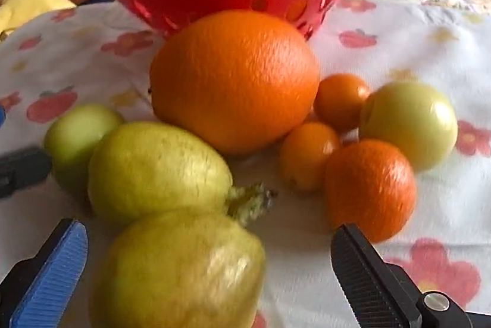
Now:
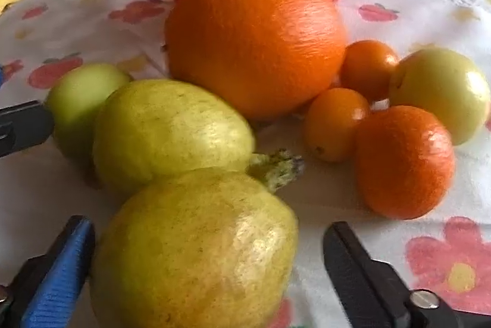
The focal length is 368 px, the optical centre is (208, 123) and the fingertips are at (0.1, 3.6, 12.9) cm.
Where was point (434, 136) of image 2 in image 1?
[394, 169]
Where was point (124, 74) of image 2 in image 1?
[114, 114]
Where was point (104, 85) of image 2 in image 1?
[96, 126]
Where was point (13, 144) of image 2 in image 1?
[16, 185]
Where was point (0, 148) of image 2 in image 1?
[4, 190]
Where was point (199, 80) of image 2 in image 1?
[180, 122]
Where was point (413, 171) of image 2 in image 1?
[373, 202]
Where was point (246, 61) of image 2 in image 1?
[222, 105]
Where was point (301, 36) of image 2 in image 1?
[272, 79]
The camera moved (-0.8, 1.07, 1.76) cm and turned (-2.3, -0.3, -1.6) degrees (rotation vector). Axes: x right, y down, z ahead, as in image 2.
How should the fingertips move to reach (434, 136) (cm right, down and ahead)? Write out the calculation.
Match in image 1: (394, 169)
Lens distortion: too large to triangulate
Depth ≈ 11.8 cm
Right of the camera ≈ 8.4 cm
Down from the camera ≈ 0.5 cm
Offset = (right, down, depth) - fingertips = (8.4, 0.5, 11.8) - (0.1, 3.6, 12.9) = (8.3, -3.1, -1.1) cm
Between the fingers? no
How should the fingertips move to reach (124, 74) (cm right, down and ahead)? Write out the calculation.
Match in image 1: (114, 114)
Lens distortion: small
Without the rotation = (114, 114) rotated by (2.3, 0.3, 1.6) degrees = (116, 97)
Parallax in y = 97 - 74 = 23 px
Pixels from centre = 97 - 123 = -26 px
Depth = (focal length · move down - pixels from centre · move ahead) / parallax = (368 · 1.07 - (-26) · 1.76) / 23 = (393.76 - (-45.76)) / 23 = 439.52 / 23 = 19.1 cm
Right of the camera ≈ -4.5 cm
Down from the camera ≈ -2.6 cm
Offset = (right, down, depth) - fingertips = (-4.5, -2.6, 19.1) - (0.1, 3.6, 12.9) = (-4.6, -6.2, 6.2) cm
Between the fingers? no
